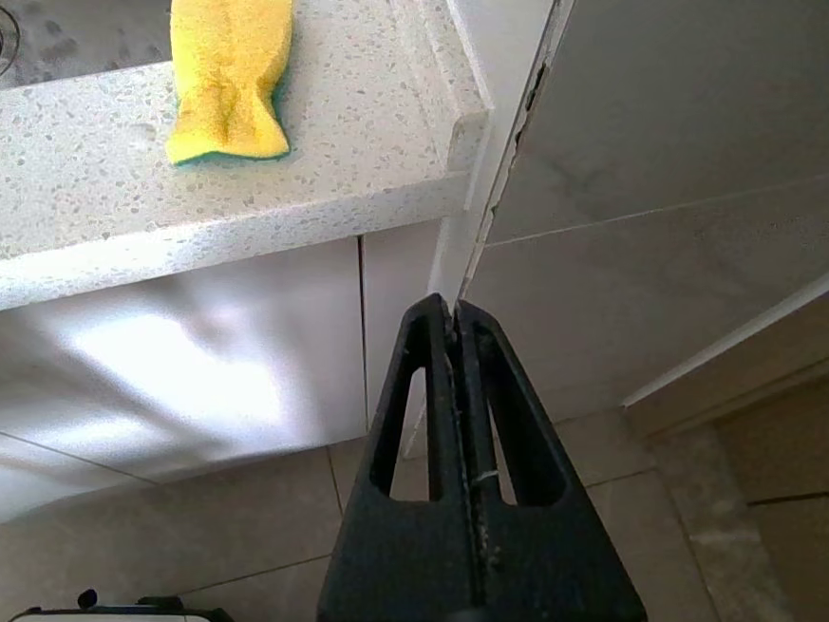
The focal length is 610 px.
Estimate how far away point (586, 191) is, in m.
0.326
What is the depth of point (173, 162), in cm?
30.5
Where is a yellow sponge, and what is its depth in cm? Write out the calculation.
Location: (231, 34)
Opposite edges: (175, 80), (276, 82)
Size in the image = √((276 − 175)² + (82 − 80)²) = 101 px
Real size ≈ 5.0 cm
Distance = focal length × real size ÷ size in the image = 610 × 5.0 ÷ 101 = 30.2 cm
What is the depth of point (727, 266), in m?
0.532
